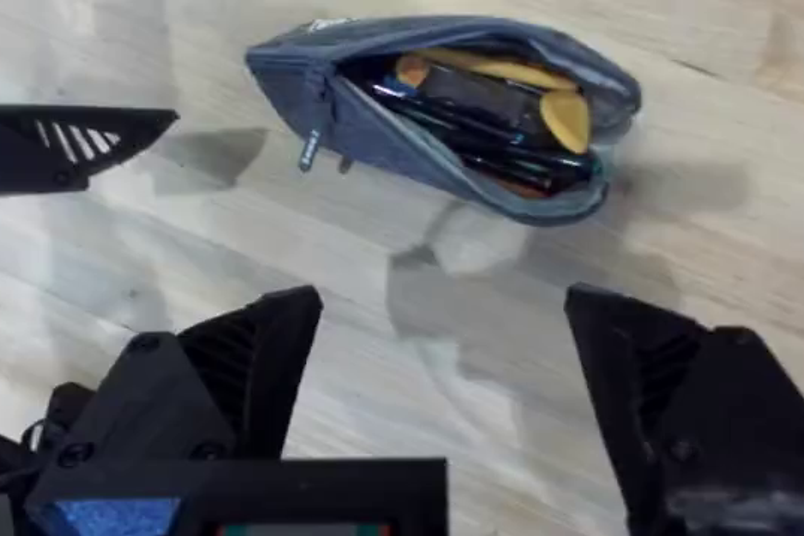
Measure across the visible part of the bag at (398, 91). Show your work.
True span ≈ 22.1 cm
Edges: (247, 55), (612, 144)
Span in the image = √((612 − 247)² + (144 − 55)²) = 376 px
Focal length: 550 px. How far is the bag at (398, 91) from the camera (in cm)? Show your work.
Distance from the camera = focal length × true span / span in the image = 550 × 22.1 / 376 = 32.3 cm
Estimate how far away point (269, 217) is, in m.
0.400
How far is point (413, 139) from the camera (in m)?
0.292
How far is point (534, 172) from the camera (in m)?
0.343
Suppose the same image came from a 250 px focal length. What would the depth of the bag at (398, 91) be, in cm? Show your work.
Distance from the camera = focal length × true span / span in the image = 250 × 22.1 / 376 = 14.7 cm
